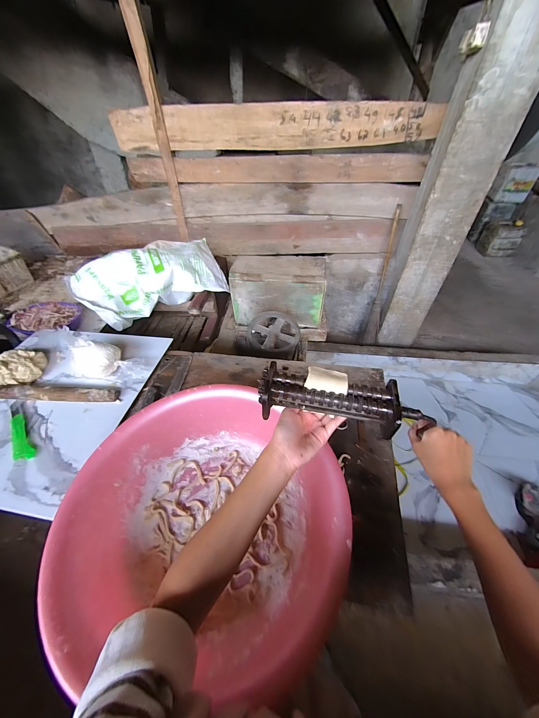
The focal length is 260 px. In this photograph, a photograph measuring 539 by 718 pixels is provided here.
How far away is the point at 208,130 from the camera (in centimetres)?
127.2

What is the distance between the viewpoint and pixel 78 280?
1.265 metres

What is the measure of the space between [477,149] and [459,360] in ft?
3.304

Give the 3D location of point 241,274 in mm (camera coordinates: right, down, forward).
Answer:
(-102, -303, 949)

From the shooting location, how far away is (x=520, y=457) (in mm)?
1343

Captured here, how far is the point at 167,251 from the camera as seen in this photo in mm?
1259

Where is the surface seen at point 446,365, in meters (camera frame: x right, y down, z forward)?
(1.054, 0.037, 1.573)

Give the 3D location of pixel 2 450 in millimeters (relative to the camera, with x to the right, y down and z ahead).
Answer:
(-583, 200, 576)

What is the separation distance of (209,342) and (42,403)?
737 millimetres

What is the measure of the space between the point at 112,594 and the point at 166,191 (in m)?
1.721

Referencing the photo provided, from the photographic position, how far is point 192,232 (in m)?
1.628

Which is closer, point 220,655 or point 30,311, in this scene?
point 220,655

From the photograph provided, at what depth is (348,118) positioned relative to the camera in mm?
1216

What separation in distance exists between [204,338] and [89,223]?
3.675 ft

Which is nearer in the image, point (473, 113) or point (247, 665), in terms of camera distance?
point (247, 665)

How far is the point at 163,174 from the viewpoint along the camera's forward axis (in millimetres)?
1428

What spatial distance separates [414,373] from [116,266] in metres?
1.772

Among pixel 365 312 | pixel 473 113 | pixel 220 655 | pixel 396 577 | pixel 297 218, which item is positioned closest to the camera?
pixel 220 655

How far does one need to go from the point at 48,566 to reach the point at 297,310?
923 mm

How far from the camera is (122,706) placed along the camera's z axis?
0.612 ft

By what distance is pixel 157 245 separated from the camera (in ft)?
5.392

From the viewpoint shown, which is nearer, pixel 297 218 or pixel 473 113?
pixel 473 113

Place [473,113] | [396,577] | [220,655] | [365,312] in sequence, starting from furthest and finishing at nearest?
[365,312] > [473,113] > [396,577] > [220,655]
